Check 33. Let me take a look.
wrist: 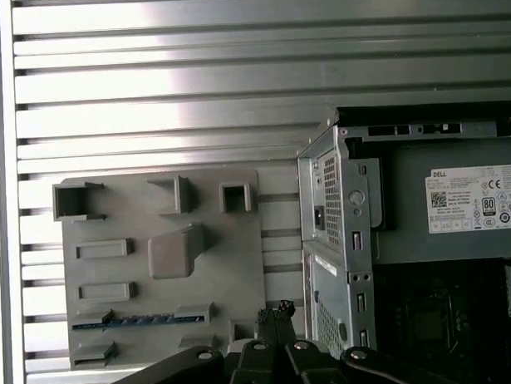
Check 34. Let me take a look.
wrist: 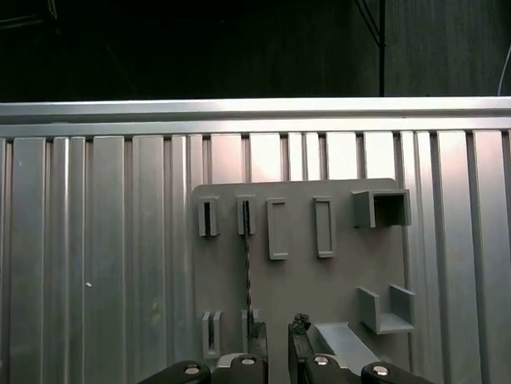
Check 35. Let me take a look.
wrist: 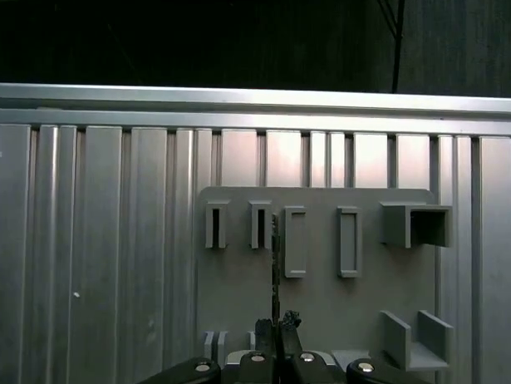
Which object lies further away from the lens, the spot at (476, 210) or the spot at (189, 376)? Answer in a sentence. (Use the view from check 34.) The spot at (476, 210) is the farther one.
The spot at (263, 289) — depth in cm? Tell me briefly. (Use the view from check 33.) 36.3 centimetres, roughly.
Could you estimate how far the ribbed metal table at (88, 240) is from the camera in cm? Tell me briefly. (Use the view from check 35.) Maybe 28.1 centimetres.
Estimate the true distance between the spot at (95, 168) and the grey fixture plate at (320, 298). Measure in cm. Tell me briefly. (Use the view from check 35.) Close to 22.4 centimetres.
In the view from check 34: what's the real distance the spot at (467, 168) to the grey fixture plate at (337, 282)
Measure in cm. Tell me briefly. Somewhere around 18.4 centimetres.
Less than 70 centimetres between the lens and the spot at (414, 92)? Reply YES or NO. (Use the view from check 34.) NO
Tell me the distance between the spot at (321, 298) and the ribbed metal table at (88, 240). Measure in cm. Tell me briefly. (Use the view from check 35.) roughly 20.7 centimetres
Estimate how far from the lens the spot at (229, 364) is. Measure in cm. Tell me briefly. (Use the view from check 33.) Looks like 10.1 centimetres.
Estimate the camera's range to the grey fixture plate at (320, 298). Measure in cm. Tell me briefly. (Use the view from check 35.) Somewhere near 28.3 centimetres.
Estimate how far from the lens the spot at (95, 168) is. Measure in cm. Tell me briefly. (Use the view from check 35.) Looks like 28.4 centimetres.
